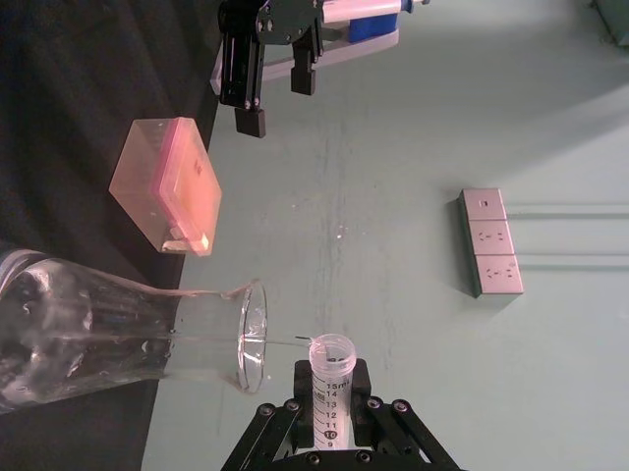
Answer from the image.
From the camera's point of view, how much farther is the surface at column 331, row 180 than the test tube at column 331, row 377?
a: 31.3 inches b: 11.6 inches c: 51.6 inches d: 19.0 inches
a
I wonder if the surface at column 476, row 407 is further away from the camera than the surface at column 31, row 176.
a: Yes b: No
a
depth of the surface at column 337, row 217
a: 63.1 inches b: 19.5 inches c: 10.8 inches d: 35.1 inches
d
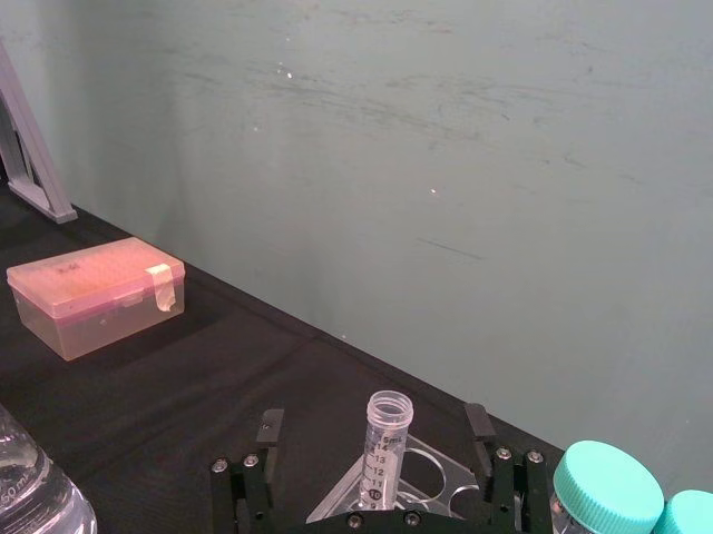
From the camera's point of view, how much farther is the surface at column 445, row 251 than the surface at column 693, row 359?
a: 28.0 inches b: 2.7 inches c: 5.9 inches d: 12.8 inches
c
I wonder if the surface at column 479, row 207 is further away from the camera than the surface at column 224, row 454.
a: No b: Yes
b
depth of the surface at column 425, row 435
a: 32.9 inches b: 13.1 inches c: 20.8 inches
b
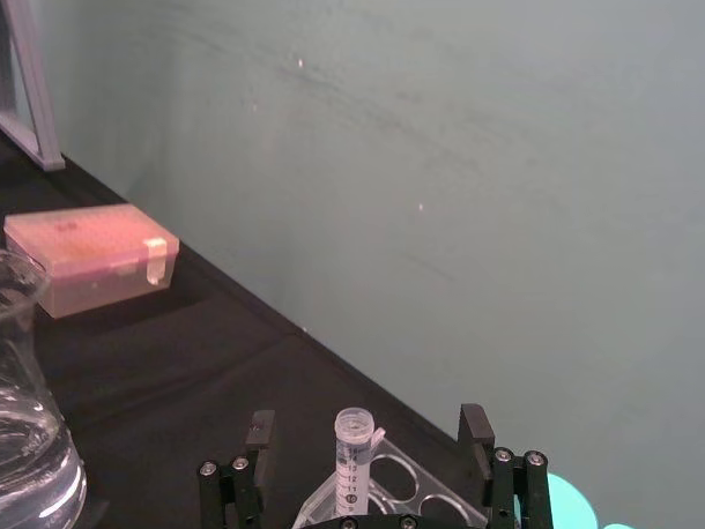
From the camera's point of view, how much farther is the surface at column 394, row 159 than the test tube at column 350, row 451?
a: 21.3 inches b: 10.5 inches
a
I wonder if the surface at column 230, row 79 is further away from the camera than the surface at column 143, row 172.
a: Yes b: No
b
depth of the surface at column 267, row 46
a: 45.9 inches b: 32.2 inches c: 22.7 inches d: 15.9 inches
b
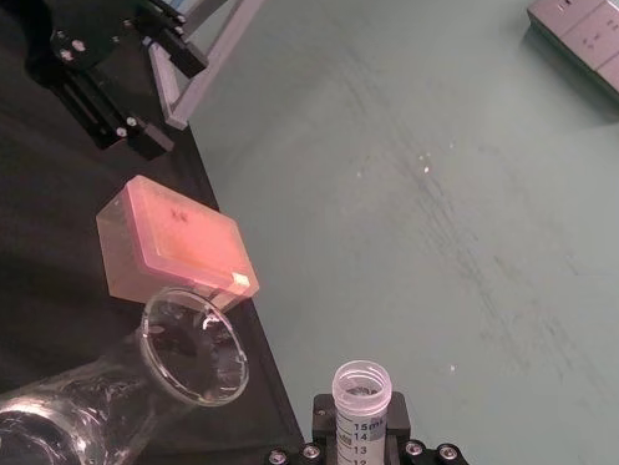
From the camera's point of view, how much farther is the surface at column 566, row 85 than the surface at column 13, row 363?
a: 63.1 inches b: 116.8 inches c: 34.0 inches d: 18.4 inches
d
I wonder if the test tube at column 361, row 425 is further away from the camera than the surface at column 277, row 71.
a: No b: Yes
a
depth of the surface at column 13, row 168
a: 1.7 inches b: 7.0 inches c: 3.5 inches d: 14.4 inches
d
